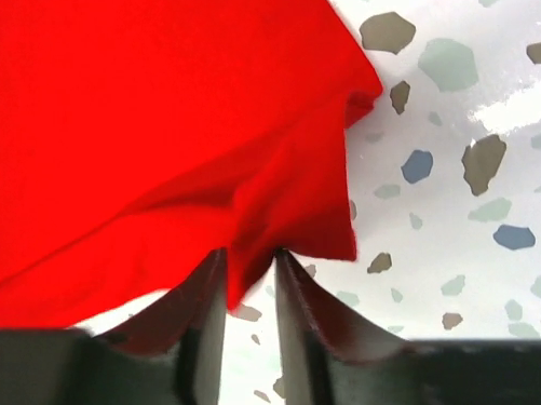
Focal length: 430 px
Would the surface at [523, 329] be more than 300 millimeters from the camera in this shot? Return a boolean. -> false
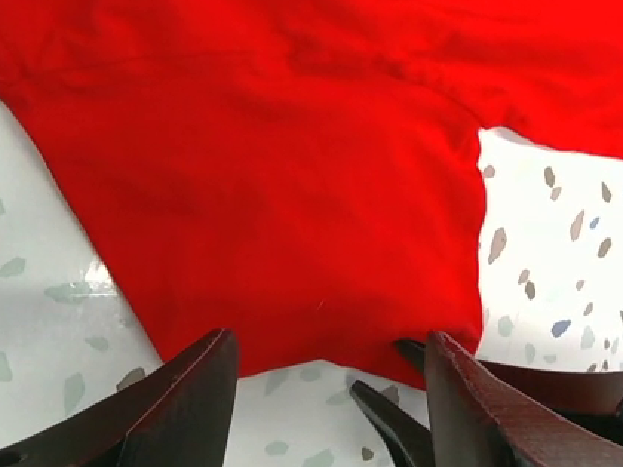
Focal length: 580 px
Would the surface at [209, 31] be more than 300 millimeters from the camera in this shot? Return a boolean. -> false
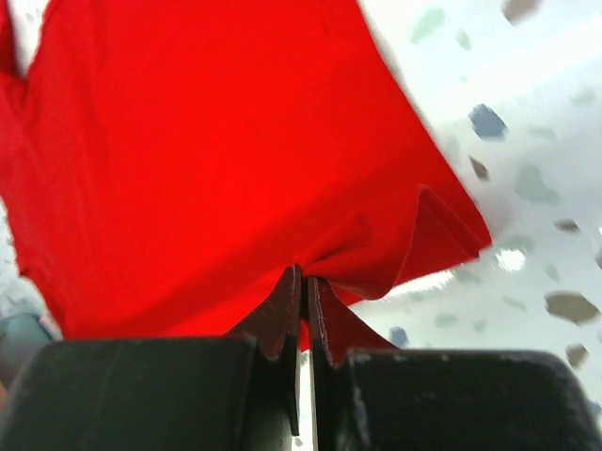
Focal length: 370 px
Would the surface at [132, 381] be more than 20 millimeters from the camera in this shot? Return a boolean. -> true
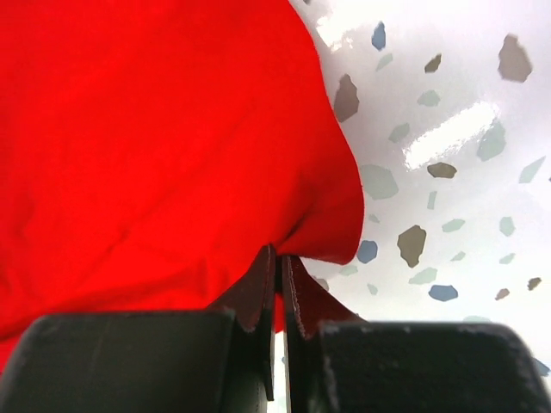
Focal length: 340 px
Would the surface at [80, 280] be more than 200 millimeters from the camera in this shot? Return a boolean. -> true
